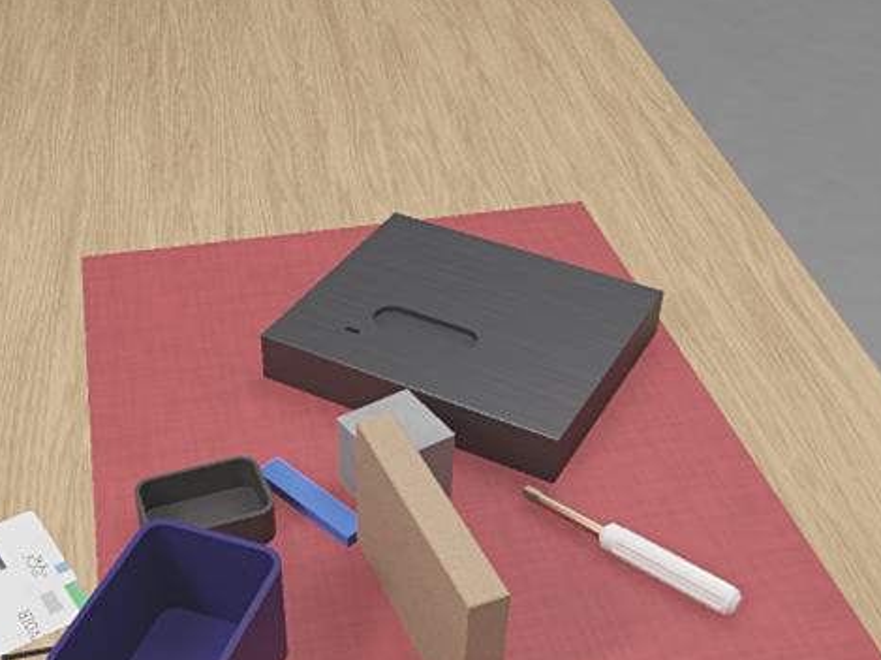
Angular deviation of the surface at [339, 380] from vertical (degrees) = 0
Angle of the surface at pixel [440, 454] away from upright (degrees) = 0
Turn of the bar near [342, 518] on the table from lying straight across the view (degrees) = 43
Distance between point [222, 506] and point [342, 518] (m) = 0.07
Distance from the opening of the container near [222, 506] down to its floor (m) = 0.02
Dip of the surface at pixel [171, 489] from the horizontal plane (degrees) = 90
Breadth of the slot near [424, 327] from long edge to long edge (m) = 0.02
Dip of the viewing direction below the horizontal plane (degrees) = 36
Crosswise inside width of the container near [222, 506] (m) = 0.04
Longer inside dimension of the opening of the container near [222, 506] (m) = 0.06
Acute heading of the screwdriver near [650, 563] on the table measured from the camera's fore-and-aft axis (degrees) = 53
